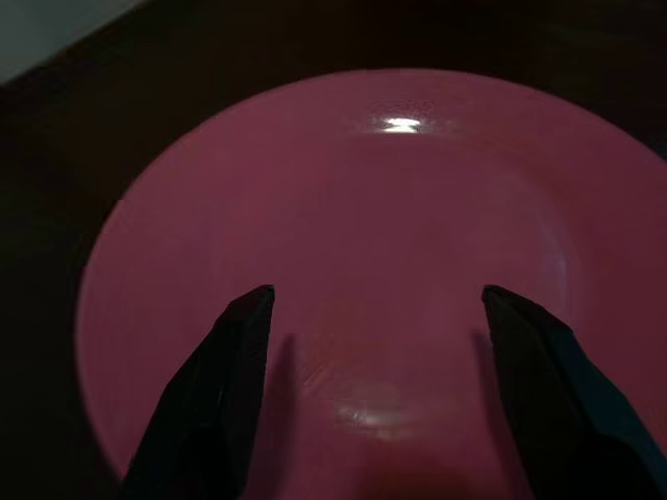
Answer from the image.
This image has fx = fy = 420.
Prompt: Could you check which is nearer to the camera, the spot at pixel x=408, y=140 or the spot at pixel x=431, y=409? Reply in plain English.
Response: The spot at pixel x=431, y=409 is nearer.

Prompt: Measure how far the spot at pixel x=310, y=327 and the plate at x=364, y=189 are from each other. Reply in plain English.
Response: Around 2.7 inches, point to point.

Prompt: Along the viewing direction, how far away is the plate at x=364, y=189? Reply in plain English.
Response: Close to 7.1 inches.

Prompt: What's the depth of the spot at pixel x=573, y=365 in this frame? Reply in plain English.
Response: Roughly 2.9 inches from the viewpoint.

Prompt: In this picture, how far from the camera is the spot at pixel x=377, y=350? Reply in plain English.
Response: Approximately 5.3 inches.

